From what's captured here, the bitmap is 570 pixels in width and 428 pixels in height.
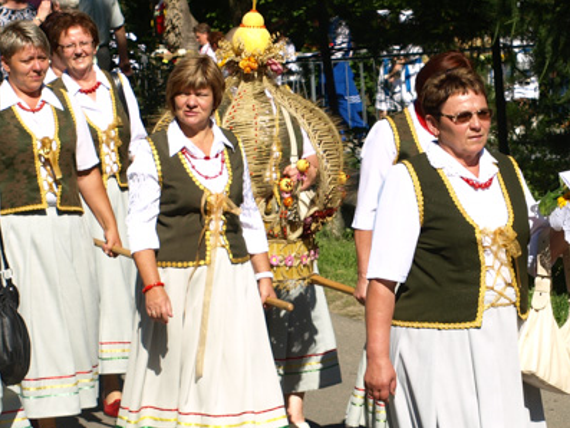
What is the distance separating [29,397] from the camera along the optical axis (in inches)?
317

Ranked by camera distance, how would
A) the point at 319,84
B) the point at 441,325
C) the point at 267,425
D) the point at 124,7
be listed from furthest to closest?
1. the point at 124,7
2. the point at 319,84
3. the point at 267,425
4. the point at 441,325

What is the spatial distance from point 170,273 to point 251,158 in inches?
35.9

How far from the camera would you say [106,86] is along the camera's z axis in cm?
862

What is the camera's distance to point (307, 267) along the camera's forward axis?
7776 mm

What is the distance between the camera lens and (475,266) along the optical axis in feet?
17.2

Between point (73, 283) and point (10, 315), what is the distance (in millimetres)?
2033

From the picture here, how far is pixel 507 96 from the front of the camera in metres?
14.5

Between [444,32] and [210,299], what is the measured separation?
26.0ft

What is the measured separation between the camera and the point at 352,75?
16.4 metres

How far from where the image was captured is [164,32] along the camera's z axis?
17629 millimetres

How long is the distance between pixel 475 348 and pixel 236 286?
6.53ft

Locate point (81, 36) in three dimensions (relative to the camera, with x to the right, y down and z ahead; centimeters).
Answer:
(-107, -93, 840)

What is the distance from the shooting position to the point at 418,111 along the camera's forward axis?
18.3 feet

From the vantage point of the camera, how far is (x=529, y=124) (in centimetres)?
1354

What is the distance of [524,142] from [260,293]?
22.8ft

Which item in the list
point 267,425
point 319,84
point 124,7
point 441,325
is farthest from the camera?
point 124,7

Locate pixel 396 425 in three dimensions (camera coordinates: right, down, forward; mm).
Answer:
(383, 726, 5368)

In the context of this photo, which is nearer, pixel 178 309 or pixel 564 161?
pixel 178 309

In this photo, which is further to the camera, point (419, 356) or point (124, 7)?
point (124, 7)

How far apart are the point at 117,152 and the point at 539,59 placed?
4590mm

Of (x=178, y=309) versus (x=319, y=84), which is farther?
(x=319, y=84)

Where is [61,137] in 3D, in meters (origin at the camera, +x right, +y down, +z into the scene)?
(-1.14, -0.39, 8.12)
